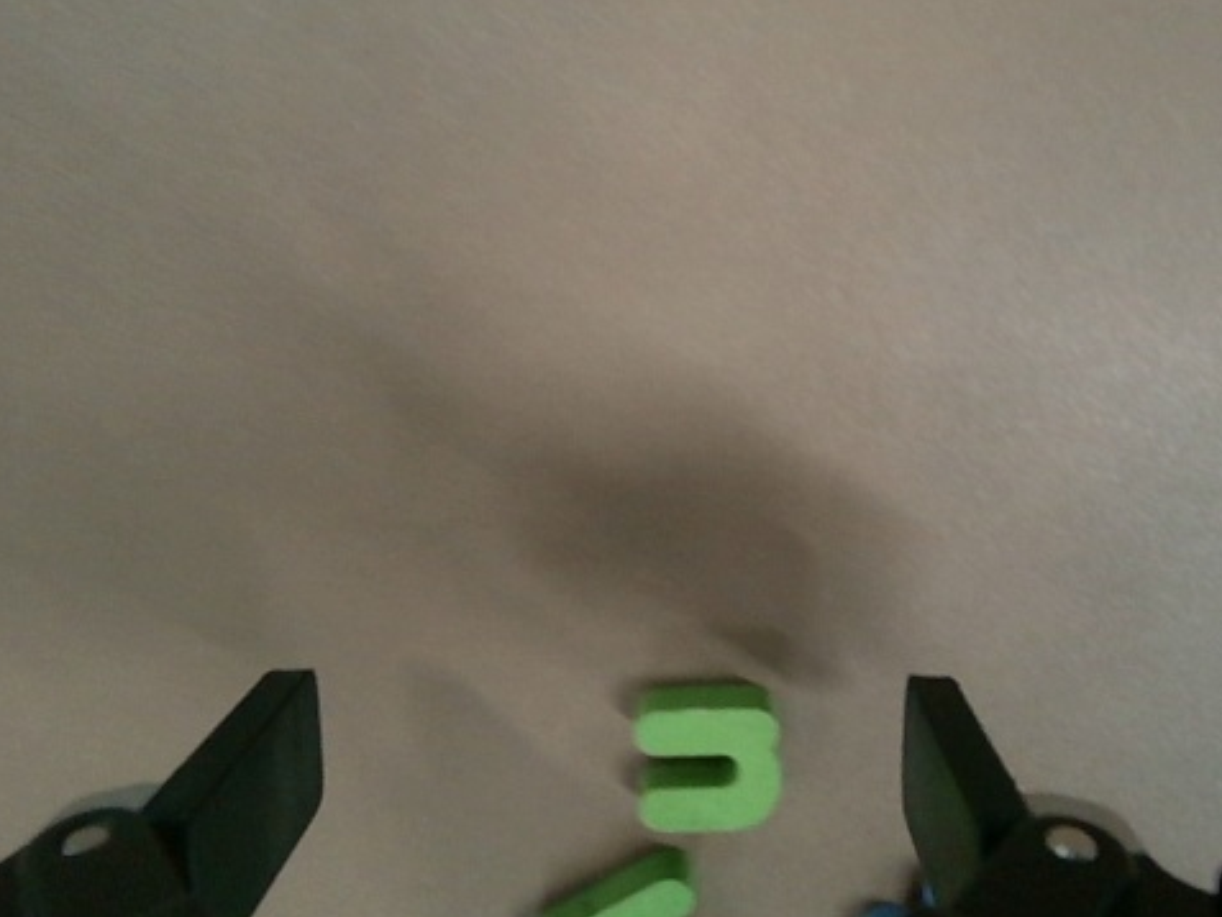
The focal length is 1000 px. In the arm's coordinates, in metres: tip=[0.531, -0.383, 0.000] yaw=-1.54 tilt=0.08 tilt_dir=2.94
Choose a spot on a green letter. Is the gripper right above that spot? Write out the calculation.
Green letter: at (703, 756)
Going straight down, the gripper lands at: (615, 711)
Error right in the picture ≈ 0.015 m
Error up in the picture ≈ -0.008 m
Picture right, in the arm's axes = (cos(yaw), sin(yaw)) = (cos(-1.54), sin(-1.54)) = (0.031, -1.000)
Picture up, in the arm's axes = (-sin(yaw), cos(yaw)) = (1.000, 0.031)
Move = error right × picture right + error up × picture up = 0.015 × (0.031, -1.000) + (-0.008) × (1.000, 0.031) = (-0.008, -0.015) m
New position = tip + move = (0.531, -0.383) + (-0.008, -0.015) = (0.523, -0.398) m
Length of the move = √((-0.008)² + (-0.015)²) = 0.017 m
Lined up (within 0.02 m)? 0.017 < 0.02, so yes
